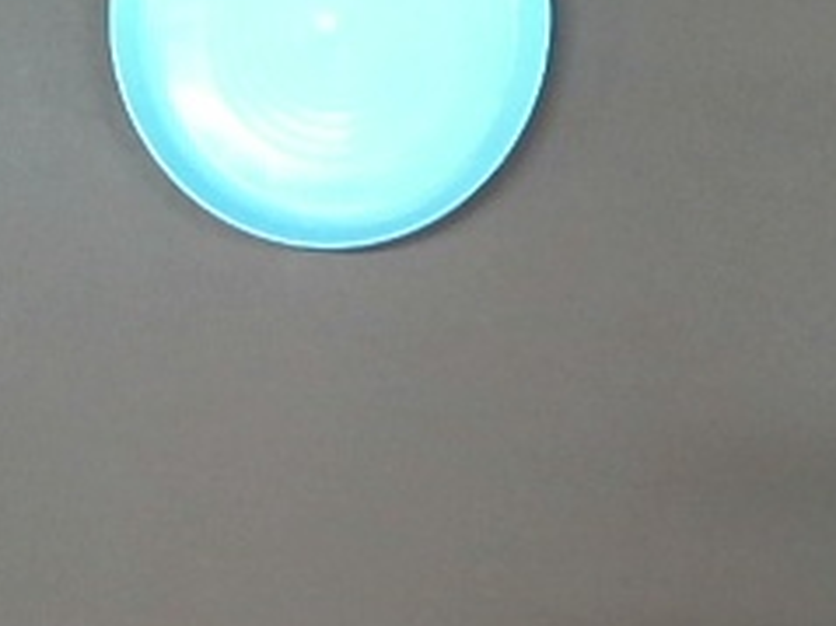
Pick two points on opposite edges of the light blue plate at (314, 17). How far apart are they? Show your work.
Physical size ≈ 18.3 cm
Opposite edges: (110, 17), (547, 17)
Size in the image = 547 - 110 = 437 px
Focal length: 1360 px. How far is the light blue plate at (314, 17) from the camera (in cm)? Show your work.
Depth = focal length · physical size / size in the image = 1360 · 18.3 / 437 = 57.0 cm
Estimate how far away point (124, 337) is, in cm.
60.7
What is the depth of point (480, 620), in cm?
62.4
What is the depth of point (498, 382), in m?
0.604
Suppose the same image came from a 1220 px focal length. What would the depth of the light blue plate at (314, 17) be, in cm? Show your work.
Depth = focal length · physical size / size in the image = 1220 · 18.3 / 437 = 51.1 cm
